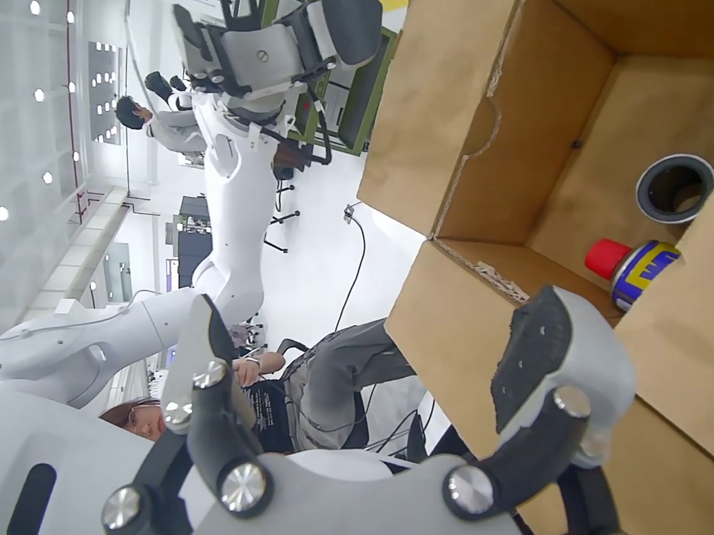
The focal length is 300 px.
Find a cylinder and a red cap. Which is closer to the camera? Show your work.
Cylinder: pixel (674, 189), depth ≈ 22.1 cm
Red cap: pixel (604, 256), depth ≈ 26.5 cm
Compare the depths: 22.1 < 26.5
Closer to the camera: cylinder
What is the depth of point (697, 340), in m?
0.13
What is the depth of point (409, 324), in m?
0.33
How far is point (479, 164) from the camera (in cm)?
29.0
